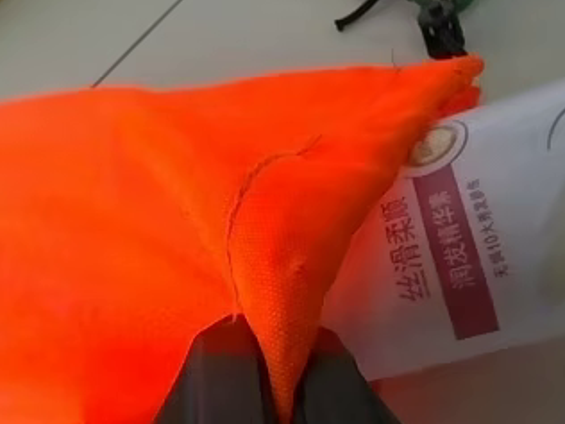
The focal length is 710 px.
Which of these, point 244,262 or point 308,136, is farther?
point 308,136

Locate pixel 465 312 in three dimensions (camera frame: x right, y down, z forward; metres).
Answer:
(0.028, 0.016, 0.113)

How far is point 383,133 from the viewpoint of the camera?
0.126 m

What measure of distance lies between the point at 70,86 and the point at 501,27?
0.533 feet

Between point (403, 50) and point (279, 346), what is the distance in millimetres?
139

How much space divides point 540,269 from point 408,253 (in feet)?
0.063

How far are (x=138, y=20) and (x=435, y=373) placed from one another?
212mm

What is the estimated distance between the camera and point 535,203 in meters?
0.113

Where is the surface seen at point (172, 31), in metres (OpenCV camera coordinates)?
(-0.042, -0.068, 0.270)

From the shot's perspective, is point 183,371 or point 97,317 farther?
point 97,317

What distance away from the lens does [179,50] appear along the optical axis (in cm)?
25.7

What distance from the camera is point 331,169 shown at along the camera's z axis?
0.116 m

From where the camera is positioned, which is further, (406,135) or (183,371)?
(406,135)

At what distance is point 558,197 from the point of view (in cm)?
11.2

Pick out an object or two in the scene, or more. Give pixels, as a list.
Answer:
- lifted orange fabric (158, 206)

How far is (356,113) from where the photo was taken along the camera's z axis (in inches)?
5.74

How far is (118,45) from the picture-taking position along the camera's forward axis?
28.2 centimetres

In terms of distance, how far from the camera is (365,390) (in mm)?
75
